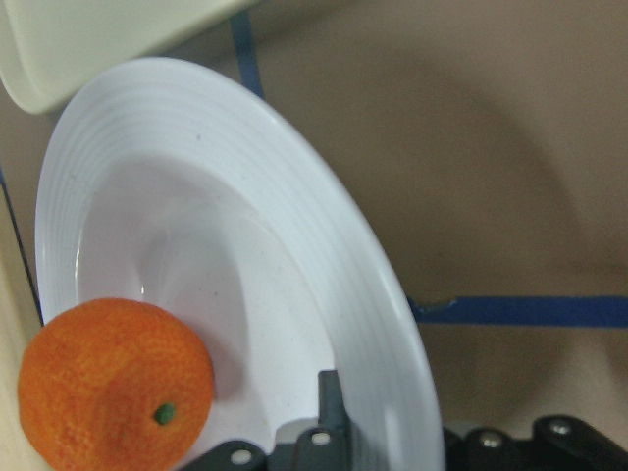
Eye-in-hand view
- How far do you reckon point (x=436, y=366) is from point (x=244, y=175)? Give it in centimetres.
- 9.8 cm.
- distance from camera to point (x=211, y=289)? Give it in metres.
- 0.185 m.
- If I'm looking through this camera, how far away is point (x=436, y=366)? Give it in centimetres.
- 16.6 cm.
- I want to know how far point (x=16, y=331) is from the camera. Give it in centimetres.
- 33.8 cm.
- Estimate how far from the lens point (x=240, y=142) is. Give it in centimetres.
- 12.7 cm.
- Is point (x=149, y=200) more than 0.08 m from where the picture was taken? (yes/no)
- Yes.
